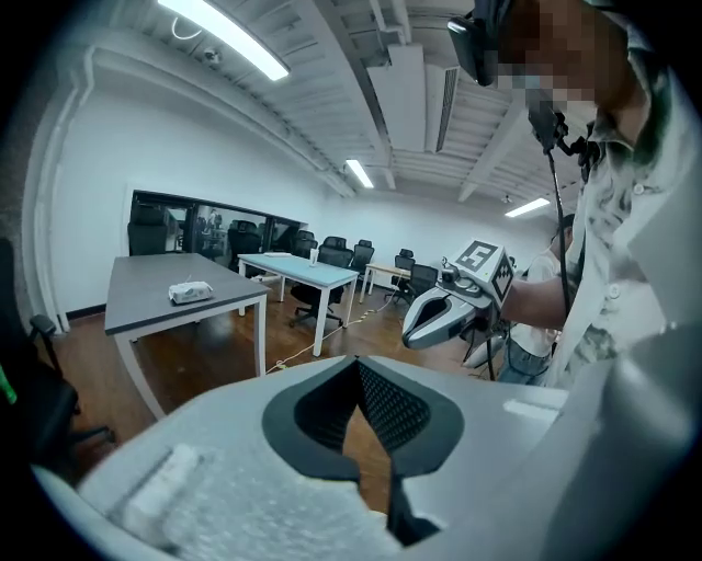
Of the spot at pixel column 294, row 249 and the spot at pixel column 438, row 312, the more remote from the camera is the spot at pixel column 294, row 249.
In camera coordinates, the spot at pixel column 263, row 195 has a depth of 2.44 m.
The range offset of the spot at pixel column 217, row 242 beyond the spot at pixel column 331, row 279 is 0.75 m.
